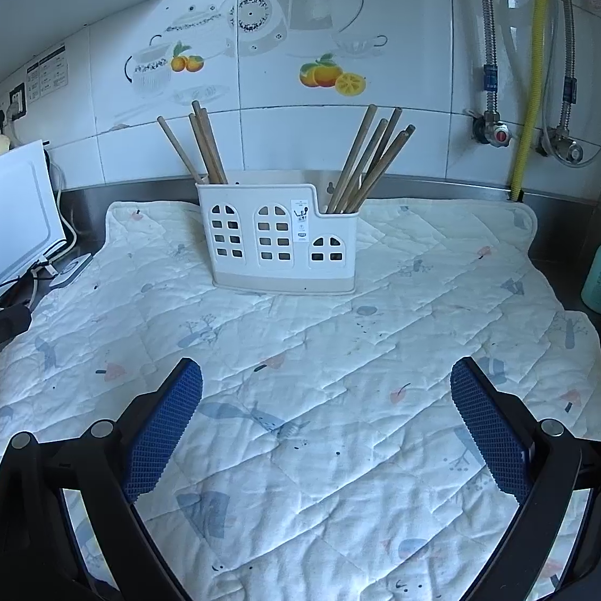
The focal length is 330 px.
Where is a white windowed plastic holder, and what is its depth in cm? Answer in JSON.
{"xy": [273, 239], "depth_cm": 38.5}
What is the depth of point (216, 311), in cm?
38.7
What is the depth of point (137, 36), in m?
0.407
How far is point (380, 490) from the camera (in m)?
0.198
